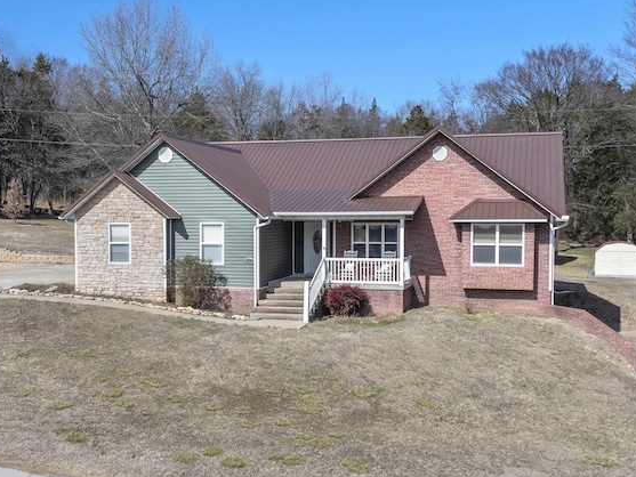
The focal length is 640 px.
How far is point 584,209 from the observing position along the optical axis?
5085cm

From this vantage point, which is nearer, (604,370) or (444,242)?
(604,370)

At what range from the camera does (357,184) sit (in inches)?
888

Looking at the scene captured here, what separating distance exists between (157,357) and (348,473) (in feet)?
21.0

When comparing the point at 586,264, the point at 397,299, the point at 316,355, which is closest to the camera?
the point at 316,355

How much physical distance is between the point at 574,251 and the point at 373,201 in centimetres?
3319

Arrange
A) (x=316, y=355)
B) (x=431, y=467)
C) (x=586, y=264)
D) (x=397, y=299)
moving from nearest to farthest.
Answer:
(x=431, y=467)
(x=316, y=355)
(x=397, y=299)
(x=586, y=264)

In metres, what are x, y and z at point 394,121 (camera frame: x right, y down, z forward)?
(7.82, -11.96, 64.98)

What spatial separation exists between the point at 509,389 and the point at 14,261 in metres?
27.3

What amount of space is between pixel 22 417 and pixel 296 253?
13.3m

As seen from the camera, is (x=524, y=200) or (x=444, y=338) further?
(x=524, y=200)

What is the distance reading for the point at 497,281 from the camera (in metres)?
19.1

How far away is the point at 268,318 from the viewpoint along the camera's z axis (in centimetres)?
1840

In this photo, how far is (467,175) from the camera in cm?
1998

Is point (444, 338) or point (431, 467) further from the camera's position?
point (444, 338)

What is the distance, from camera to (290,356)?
1337cm

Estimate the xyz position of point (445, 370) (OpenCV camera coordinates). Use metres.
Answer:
(2.65, 2.73, 13.18)

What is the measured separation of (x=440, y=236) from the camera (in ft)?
66.2

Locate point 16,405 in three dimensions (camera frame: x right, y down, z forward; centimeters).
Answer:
(-487, 270, 1024)

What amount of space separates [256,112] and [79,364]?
45.5 meters

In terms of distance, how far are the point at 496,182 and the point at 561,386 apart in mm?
8330

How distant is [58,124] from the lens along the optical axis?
45.7 metres

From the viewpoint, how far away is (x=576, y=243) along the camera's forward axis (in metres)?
53.8
